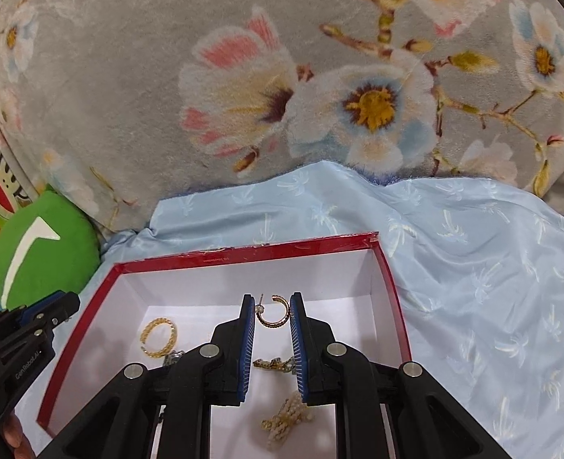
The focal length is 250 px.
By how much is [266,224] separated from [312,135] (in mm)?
139

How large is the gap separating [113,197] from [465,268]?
59.4 cm

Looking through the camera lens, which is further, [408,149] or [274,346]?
[408,149]

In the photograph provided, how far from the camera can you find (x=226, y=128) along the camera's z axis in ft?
1.052

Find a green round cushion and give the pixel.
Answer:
[40,253]

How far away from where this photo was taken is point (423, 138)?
29.9 centimetres

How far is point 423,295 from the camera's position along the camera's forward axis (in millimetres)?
224

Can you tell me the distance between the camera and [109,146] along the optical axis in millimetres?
336

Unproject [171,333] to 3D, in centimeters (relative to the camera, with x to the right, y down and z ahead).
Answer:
(-14.0, 13.1, 27.5)

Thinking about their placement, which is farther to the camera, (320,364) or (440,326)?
(440,326)

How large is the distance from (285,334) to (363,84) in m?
0.303

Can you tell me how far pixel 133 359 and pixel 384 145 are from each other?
448mm

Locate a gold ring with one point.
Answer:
[159,337]

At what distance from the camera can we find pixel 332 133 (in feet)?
1.037

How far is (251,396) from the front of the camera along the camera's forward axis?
201 mm

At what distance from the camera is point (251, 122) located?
313 millimetres

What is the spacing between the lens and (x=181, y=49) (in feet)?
0.748

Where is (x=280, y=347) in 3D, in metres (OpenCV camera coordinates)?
(0.000, 0.122, 0.239)

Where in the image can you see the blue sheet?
[493,313]

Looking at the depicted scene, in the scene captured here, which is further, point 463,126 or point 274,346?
point 463,126
